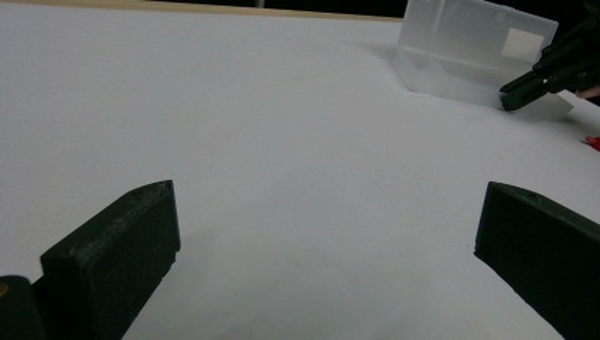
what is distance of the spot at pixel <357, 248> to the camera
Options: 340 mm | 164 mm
164 mm
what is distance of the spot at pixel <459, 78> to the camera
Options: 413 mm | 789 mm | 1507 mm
413 mm
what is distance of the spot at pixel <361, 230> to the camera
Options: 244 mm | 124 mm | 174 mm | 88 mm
174 mm
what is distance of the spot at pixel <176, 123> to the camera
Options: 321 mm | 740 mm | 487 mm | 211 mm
211 mm
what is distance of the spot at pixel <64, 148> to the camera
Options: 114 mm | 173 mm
173 mm
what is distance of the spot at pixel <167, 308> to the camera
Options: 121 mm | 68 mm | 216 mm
121 mm
